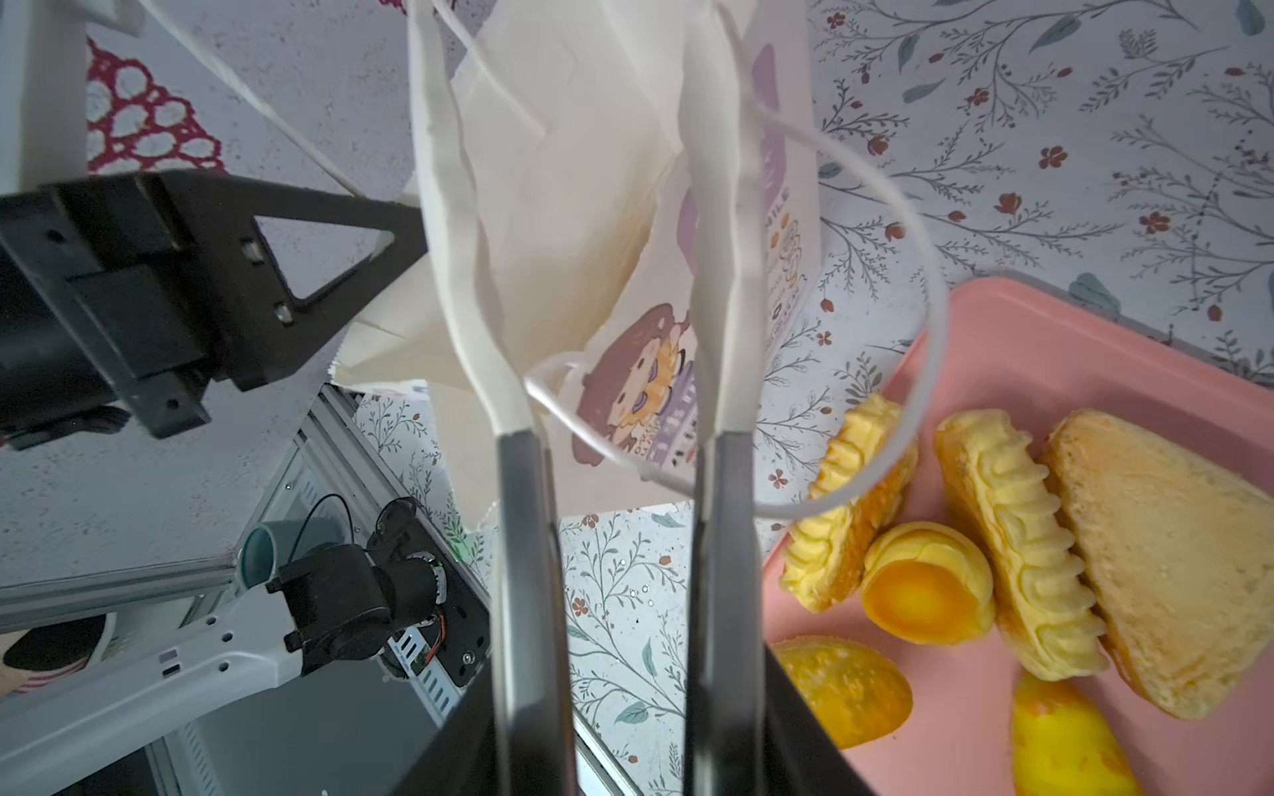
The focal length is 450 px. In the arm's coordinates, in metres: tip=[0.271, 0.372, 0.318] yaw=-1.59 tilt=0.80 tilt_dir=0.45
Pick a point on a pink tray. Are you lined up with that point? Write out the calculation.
Pink tray: at (1042, 360)
Going straight down, the gripper lands at: (627, 641)
Gap right in the picture ≈ 0.178 m
Gap up in the picture ≈ 0.112 m
Picture right, in the arm's axes = (cos(yaw), sin(yaw)) = (cos(-1.59), sin(-1.59)) = (-0.019, -1.000)
Picture up, in the arm's axes = (-sin(yaw), cos(yaw)) = (1.000, -0.019)
Move = gap right × picture right + gap up × picture up = 0.178 × (-0.019, -1.000) + 0.112 × (1.000, -0.019) = (0.109, -0.180) m
New position = tip + move = (0.271, 0.372) + (0.109, -0.180) = (0.380, 0.192) m
Length of the move = √(0.109² + (-0.180)²) = 0.210 m
Lined up (within 0.02 m)? 0.210 ≥ 0.02, so no
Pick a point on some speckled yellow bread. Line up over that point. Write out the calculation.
Speckled yellow bread: at (1002, 501)
Going straight down, the gripper lands at: (627, 641)
Gap right in the picture ≈ 0.128 m
Gap up in the picture ≈ 0.024 m
Picture right, in the arm's axes = (cos(yaw), sin(yaw)) = (cos(-1.59), sin(-1.59)) = (-0.019, -1.000)
Picture up, in the arm's axes = (-sin(yaw), cos(yaw)) = (1.000, -0.019)
Move = gap right × picture right + gap up × picture up = 0.128 × (-0.019, -1.000) + 0.024 × (1.000, -0.019) = (0.022, -0.128) m
New position = tip + move = (0.271, 0.372) + (0.022, -0.128) = (0.293, 0.244) m
Length of the move = √(0.022² + (-0.128)²) = 0.130 m
Lined up to begin with (within 0.02 m)? 0.130 ≥ 0.02, so no
